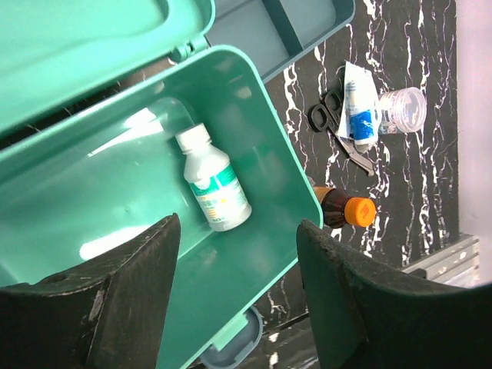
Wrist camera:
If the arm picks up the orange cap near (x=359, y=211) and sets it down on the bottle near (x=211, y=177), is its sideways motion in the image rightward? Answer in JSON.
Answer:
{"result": "no"}
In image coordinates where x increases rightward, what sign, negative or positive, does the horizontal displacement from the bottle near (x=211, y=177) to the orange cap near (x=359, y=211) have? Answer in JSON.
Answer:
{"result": "positive"}
